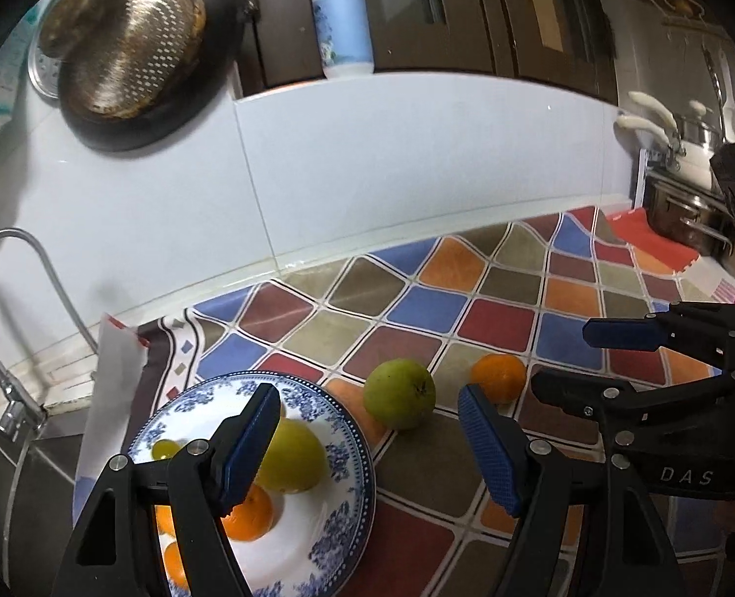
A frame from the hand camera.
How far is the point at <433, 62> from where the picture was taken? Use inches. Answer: 12.6
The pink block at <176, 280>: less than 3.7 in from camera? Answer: Not in the image
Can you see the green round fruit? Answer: Yes
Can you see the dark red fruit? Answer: No
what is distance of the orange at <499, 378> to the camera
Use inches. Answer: 7.3
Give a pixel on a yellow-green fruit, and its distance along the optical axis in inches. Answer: <298, 456>, 6.0 in
